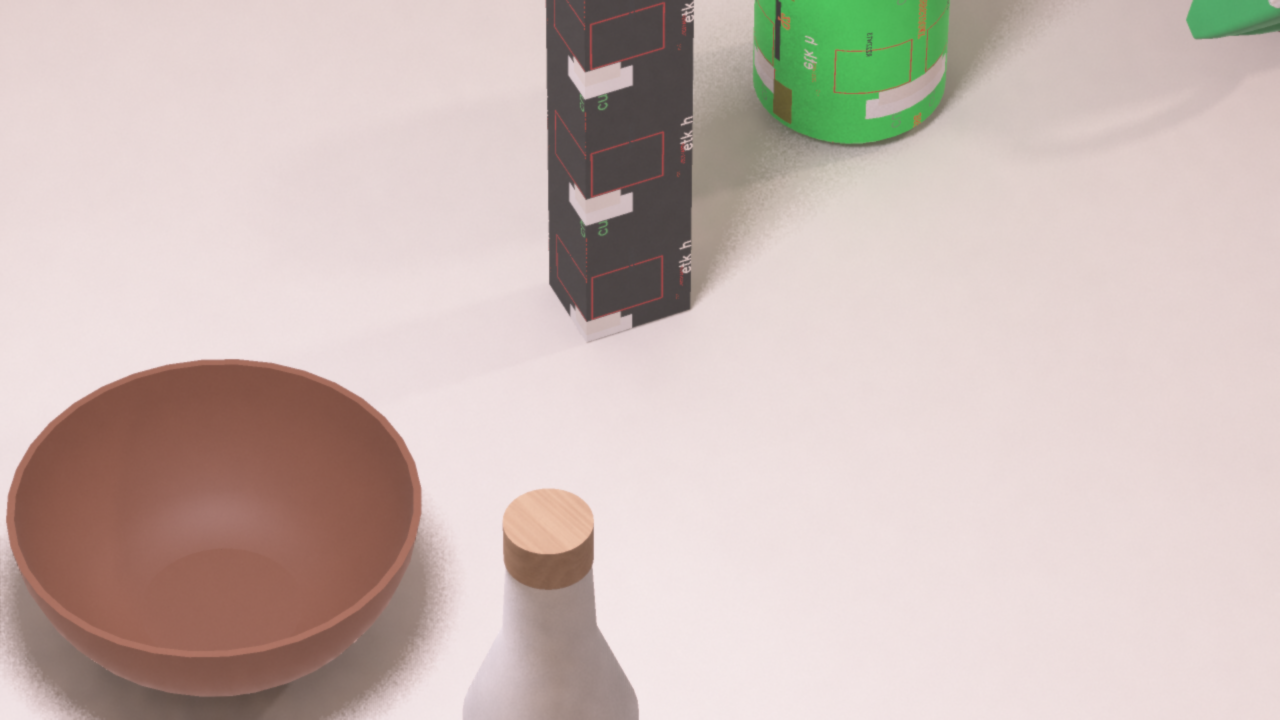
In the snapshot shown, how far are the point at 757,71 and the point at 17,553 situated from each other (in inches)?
16.55

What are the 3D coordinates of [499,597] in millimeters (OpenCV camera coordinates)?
(-53, 90, 2153)

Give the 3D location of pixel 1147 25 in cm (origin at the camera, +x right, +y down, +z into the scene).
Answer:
(21.4, -14.1, 239.0)

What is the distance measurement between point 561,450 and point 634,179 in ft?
0.359

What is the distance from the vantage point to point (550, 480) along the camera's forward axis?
7.210 feet

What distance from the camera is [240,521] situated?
2172mm

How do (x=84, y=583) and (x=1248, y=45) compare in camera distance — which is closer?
(x=84, y=583)

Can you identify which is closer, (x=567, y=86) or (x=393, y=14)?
(x=567, y=86)

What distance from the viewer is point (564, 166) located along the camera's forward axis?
2.210 m

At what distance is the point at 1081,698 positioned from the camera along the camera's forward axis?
6.946 feet

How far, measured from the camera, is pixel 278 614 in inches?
84.30

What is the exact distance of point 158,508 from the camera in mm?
2168

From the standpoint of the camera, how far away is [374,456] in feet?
7.038

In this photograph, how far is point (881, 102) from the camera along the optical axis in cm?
231.4

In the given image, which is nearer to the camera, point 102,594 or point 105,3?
point 102,594

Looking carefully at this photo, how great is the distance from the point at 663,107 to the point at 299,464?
0.642 feet

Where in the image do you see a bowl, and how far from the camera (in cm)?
[215,524], 217.2 cm

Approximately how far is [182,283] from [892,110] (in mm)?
299
